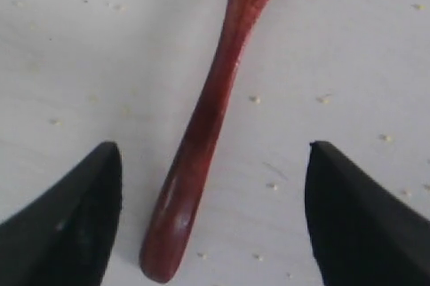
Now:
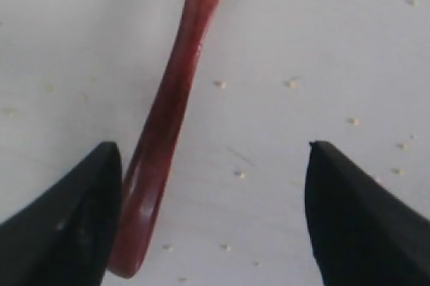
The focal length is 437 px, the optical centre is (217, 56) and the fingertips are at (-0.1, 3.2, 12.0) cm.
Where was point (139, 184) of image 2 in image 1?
[177, 193]
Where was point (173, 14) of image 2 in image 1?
[213, 33]
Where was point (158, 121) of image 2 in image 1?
[196, 132]
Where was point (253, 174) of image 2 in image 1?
[285, 187]
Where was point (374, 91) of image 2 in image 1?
[406, 109]
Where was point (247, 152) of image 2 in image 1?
[280, 165]
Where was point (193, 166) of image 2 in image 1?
[229, 178]
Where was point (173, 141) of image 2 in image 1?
[210, 152]
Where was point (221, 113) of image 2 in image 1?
[256, 127]
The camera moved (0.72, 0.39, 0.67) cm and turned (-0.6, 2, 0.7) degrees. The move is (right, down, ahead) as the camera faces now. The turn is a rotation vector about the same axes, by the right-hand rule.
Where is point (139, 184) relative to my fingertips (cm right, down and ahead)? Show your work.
Same point in image 1: (177, 193)
Lens distortion: small
Without the rotation = (177, 193) rotated by (0.6, -2, -0.7) degrees = (163, 189)
Shift in x = 163 - 139 = 24 px
Pixels from centre = 163 - 217 = -54 px
Depth = (focal length · move right - pixels from centre · move ahead) / shift = (437 · 0.72 - (-54) · 0.67) / 24 = (314.64 - (-36.18)) / 24 = 350.82 / 24 = 14.6 cm
Right of the camera = (x - centre x) · depth / focal length = (139 - 217) · 14.6 / 437 = -2.6 cm
Down from the camera = (y - centre y) · depth / focal length = (184 - 56) · 14.6 / 437 = 4.3 cm
From the fingertips = (right, down, depth) - fingertips = (-2.6, 4.3, 14.6) - (-0.1, 3.2, 12.0) = (-2.5, 1.1, 2.6) cm
If I closed now, would that point be between the fingertips? no
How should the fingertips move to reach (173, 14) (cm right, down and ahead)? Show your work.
Same point in image 1: (213, 33)
Lens distortion: small
Without the rotation = (213, 33) rotated by (0.6, -2, -0.7) degrees = (197, 29)
Shift in x = 197 - 173 = 24 px
Pixels from centre = 197 - 217 = -20 px
Depth = (focal length · move right - pixels from centre · move ahead) / shift = (437 · 0.72 - (-20) · 0.67) / 24 = (314.64 - (-13.4)) / 24 = 328.04 / 24 = 13.7 cm
Right of the camera = (x - centre x) · depth / focal length = (173 - 217) · 13.7 / 437 = -1.4 cm
Down from the camera = (y - centre y) · depth / focal length = (14 - 56) · 13.7 / 437 = -1.3 cm
From the fingertips = (right, down, depth) - fingertips = (-1.4, -1.3, 13.7) - (-0.1, 3.2, 12.0) = (-1.3, -4.5, 1.7) cm
If I closed now, would that point be between the fingertips? no
